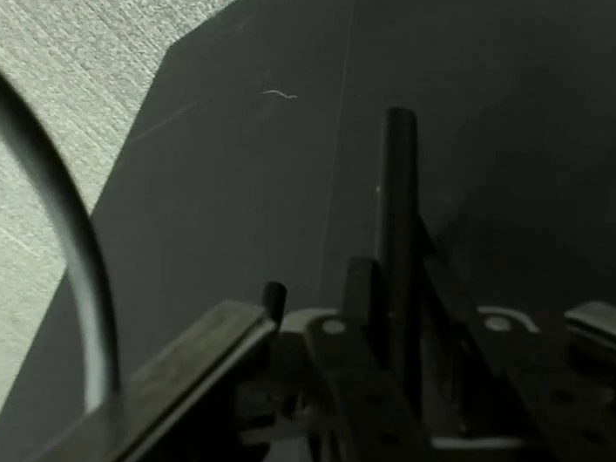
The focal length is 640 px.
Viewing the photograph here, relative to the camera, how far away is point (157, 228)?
48.6 cm

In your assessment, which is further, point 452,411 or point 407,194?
point 407,194

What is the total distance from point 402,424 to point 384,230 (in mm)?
84

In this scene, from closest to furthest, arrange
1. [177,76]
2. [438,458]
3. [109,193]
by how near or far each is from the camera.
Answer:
[438,458] → [109,193] → [177,76]

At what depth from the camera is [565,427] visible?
0.308 feet

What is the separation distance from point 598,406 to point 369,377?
0.035m

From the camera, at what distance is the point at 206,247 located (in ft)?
1.384

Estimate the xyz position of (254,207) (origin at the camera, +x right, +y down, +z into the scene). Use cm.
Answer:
(-3.5, -1.5, 41.7)

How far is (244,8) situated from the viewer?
2.260 ft

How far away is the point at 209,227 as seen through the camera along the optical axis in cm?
43.7

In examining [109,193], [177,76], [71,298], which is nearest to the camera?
[71,298]

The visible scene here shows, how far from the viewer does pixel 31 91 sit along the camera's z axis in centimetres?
97.9

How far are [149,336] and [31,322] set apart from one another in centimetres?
123.9

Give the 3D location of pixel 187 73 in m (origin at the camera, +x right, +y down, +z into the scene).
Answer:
(-0.125, -0.163, 0.661)

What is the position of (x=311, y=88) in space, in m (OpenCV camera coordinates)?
(0.002, -0.106, 0.476)

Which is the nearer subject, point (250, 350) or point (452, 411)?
point (250, 350)

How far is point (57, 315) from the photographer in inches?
19.53

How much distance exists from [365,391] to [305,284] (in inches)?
9.23

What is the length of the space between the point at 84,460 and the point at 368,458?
1.59 inches

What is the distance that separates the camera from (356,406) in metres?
0.099

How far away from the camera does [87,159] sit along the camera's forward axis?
3.534ft

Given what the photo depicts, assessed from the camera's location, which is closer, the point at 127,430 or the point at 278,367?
the point at 127,430

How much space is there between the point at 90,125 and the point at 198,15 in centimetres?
28.7
